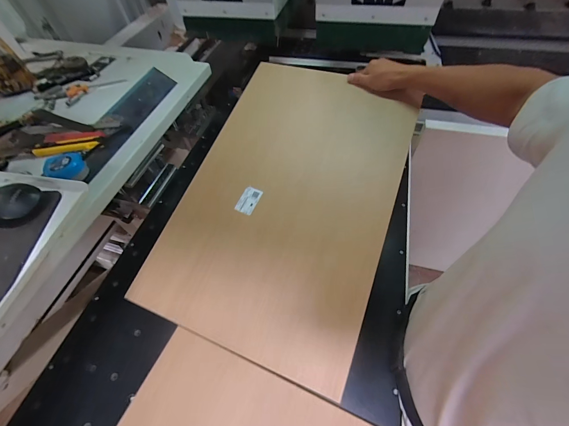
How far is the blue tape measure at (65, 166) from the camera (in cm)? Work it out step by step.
Edge pixels: (43, 165), (89, 170)
Real size ~ 9.3 cm
Size in pixels = sqrt((89 - 43)**2 + (170 - 165)**2) = 46 px
Focal length ~ 260 px
Depth = focal length * real size / size in pixels = 260 * 9.3 / 46 = 52.6 cm
